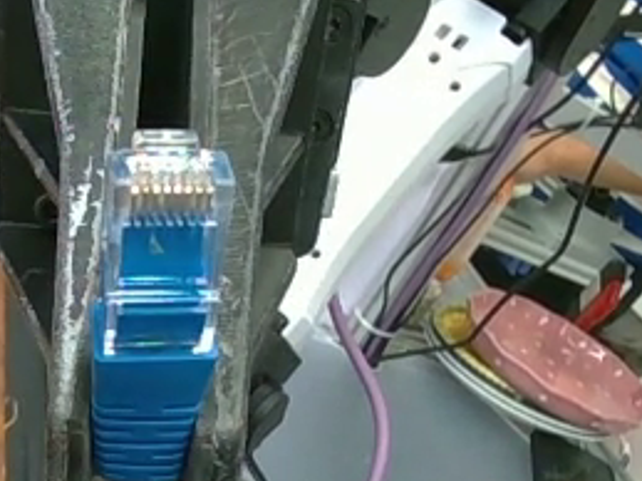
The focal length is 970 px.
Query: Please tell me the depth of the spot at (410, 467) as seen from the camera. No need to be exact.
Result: I'd say 30 inches.
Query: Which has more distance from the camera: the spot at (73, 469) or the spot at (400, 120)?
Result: The farther one is the spot at (400, 120).
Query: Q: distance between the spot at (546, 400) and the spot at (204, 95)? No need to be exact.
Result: roughly 30 inches
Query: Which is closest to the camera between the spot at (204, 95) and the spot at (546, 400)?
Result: The spot at (204, 95) is closest.
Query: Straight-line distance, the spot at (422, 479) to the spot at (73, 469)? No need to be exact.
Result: Estimated: 26 inches.
